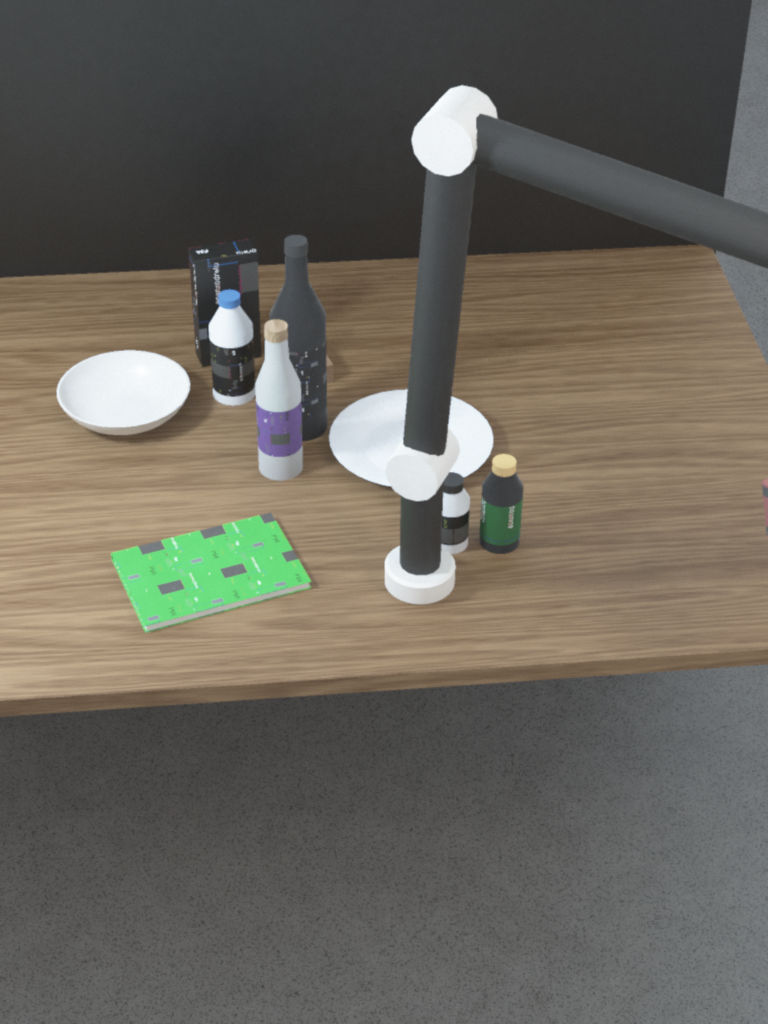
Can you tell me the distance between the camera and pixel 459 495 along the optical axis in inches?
90.06

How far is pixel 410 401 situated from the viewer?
2.09 meters

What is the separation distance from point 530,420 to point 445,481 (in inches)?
12.66

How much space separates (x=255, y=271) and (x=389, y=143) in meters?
0.35

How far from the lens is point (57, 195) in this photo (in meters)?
2.76

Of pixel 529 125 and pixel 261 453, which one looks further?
pixel 529 125

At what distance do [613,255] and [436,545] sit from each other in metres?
0.88

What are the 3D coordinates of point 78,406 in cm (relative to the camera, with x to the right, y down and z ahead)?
(-43.3, -15.0, 255.5)

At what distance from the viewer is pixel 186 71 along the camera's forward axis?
2.66 m

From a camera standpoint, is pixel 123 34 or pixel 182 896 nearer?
pixel 123 34

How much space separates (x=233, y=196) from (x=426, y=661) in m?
0.95

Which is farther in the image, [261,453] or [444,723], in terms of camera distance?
[444,723]

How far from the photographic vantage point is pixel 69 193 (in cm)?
276.4

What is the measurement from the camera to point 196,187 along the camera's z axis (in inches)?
109.46

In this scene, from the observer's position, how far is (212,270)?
100.79 inches

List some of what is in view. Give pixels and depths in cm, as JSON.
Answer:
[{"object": "bottle", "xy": [501, 507], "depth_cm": 228.6}]

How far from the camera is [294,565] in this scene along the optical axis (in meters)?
2.30

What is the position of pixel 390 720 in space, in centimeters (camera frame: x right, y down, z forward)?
(1.1, 36.2, 313.0)
